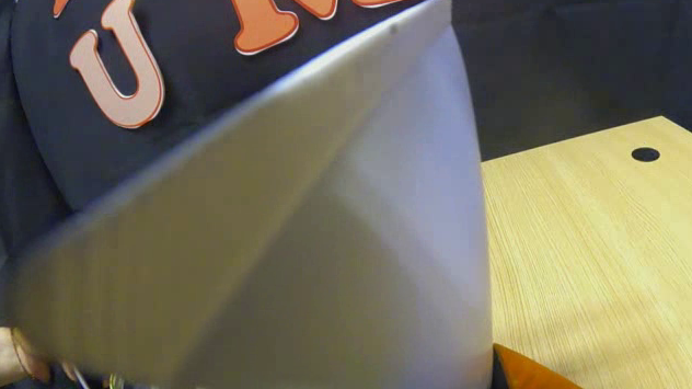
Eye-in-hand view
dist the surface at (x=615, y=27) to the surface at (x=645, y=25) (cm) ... 7.4
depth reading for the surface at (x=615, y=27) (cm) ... 41.8
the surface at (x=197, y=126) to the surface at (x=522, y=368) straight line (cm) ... 68.6
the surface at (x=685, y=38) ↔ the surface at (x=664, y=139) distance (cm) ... 26.1
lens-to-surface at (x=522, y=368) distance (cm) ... 10.6
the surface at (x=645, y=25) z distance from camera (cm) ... 39.6
